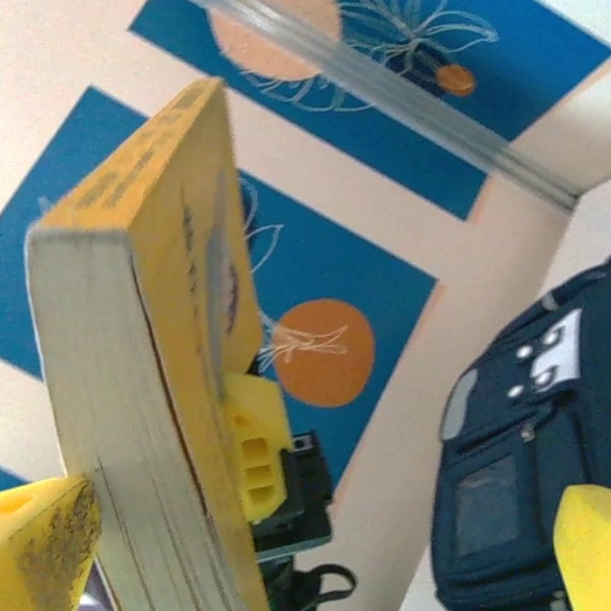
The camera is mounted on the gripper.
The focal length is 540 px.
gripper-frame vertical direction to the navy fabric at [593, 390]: Down.
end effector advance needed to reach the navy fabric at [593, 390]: 28.3 cm.
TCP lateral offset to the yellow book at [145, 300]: Left: 2.7 cm.
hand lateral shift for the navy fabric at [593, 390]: Right: 21.2 cm.
